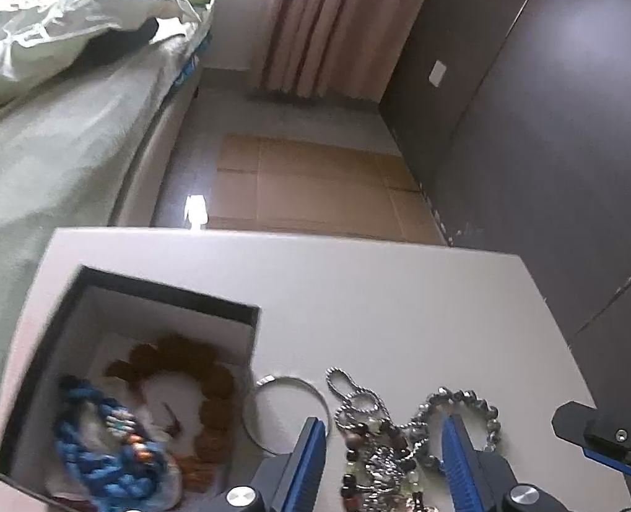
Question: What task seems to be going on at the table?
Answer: Sorting jewellery, probably into a box

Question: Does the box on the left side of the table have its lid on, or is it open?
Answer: It is open

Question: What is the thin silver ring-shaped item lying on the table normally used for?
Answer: Wearing on the wrist as a bangle

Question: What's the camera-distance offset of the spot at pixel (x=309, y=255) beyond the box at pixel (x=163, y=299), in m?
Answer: 0.114 m

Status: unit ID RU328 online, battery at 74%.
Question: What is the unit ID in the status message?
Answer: RU328

